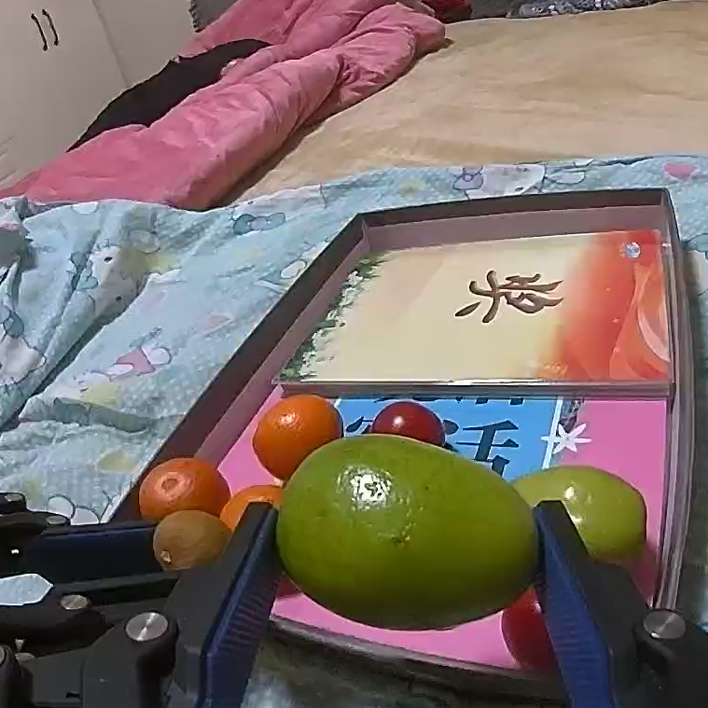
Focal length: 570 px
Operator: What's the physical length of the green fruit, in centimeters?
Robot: 5.1 cm
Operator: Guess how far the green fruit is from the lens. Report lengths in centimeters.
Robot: 9.6 cm
